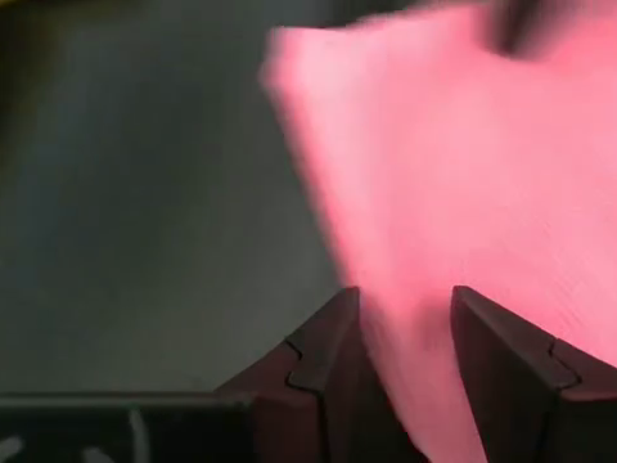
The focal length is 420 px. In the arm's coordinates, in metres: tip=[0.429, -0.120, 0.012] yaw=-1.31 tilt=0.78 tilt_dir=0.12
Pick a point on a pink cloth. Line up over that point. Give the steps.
Pink cloth: pixel (553, 180)
Spot straight below the gripper: (406, 309)
Offset right in the picture: about 0.044 m
Offset up in the picture: about 0.038 m
Picture right, in the arm's axes = (cos(yaw), sin(yaw)) = (cos(-1.31), sin(-1.31)) = (0.258, -0.966)
Picture up, in the arm's axes = (-sin(yaw), cos(yaw)) = (0.966, 0.258)
Move = offset right * picture right + offset up * picture up = 0.044 * (0.258, -0.966) + 0.038 * (0.966, 0.258) = (0.048, -0.033) m
Goal = tip + move = (0.429, -0.120) + (0.048, -0.033) = (0.477, -0.153) m
Distance to move = sqrt(0.048^2 + (-0.033)^2) = 0.058 m
Lined up before moving (within 0.02 m)? 0.058 >= 0.02, so no
